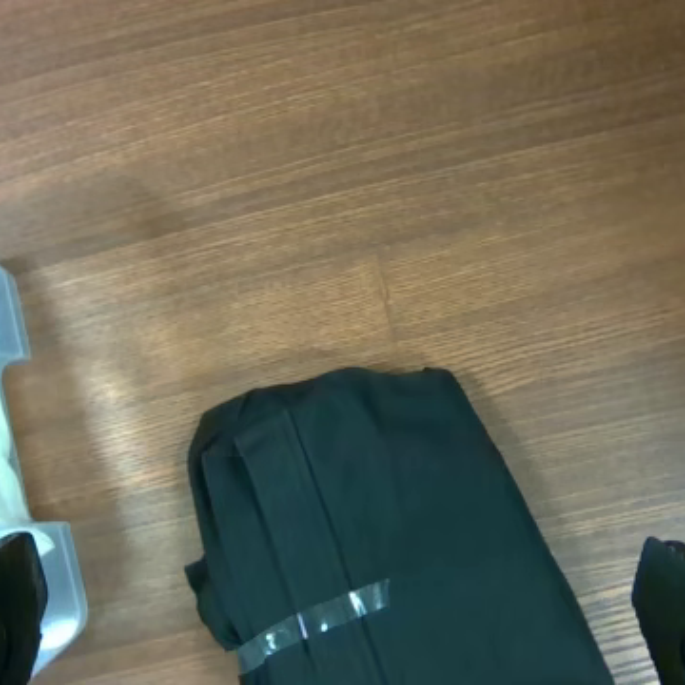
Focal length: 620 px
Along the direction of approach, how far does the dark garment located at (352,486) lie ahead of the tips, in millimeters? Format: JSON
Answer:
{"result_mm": 184}
